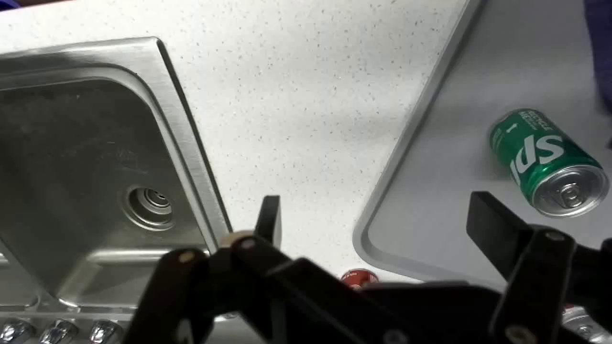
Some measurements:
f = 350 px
**Question:** How far is it from point x=253, y=112 over to point x=278, y=34? Measure in centimetres.
**Answer:** About 9.0 centimeters, straight-line.

**Question:** How much farther away does point x=251, y=187 sit than point x=167, y=26? Measure in centimetres.
**Answer:** Around 9.9 centimeters, I think.

**Question:** Does point x=226, y=47 lie beyond 10 centimeters of the camera? (yes/no)
**Answer:** Yes

